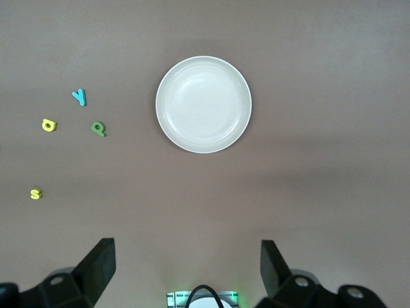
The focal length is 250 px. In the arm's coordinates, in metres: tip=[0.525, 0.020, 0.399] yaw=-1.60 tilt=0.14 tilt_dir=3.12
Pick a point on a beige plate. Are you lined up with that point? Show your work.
Beige plate: at (204, 104)
Going straight down, the gripper lands at: (199, 136)
Offset right in the image ≈ 0.010 m
Offset up in the image ≈ 0.067 m
Image right, in the arm's axes = (cos(yaw), sin(yaw)) = (cos(-1.60), sin(-1.60)) = (-0.029, -1.000)
Image up, in the arm's axes = (-sin(yaw), cos(yaw)) = (1.000, -0.029)
Move = offset right × image right + offset up × image up = 0.010 × (-0.029, -1.000) + 0.067 × (1.000, -0.029) = (0.067, -0.012) m
Target = tip + move = (0.525, 0.020) + (0.067, -0.012) = (0.592, 0.008) m
Length of the move = √(0.067² + (-0.012)²) = 0.068 m
Lined up (within 0.02 m)? 0.068 ≥ 0.02, so no
